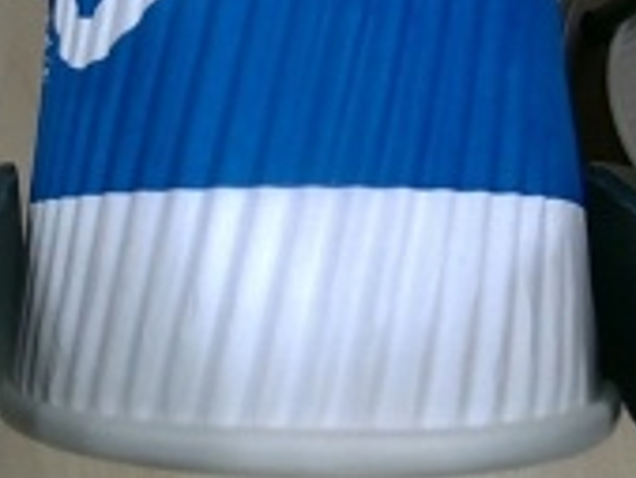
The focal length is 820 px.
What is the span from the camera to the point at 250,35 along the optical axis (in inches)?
2.62

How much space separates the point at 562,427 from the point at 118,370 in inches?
1.53

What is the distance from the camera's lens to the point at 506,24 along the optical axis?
0.238 feet

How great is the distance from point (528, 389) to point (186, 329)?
30mm

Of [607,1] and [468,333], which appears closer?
[468,333]

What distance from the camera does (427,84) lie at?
0.069 metres

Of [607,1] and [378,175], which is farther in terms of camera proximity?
[607,1]

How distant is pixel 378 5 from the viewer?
68mm

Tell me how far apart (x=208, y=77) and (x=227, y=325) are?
2.0 centimetres

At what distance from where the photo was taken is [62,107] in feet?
0.242

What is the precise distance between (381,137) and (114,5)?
0.026 metres

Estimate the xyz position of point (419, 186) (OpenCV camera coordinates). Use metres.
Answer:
(0.008, -0.004, 0.068)

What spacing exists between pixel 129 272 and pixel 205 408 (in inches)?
0.50

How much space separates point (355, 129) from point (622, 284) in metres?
0.037

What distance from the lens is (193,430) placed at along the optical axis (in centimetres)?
6.6

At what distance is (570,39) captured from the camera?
0.671ft

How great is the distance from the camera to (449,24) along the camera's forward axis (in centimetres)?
6.9

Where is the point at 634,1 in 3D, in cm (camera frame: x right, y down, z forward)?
(7.0, -5.3, 18.7)

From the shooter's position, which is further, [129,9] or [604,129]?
[604,129]

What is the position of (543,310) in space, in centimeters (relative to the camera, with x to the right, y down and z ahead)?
(1.9, 0.6, 7.5)

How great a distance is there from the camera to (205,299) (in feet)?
0.219
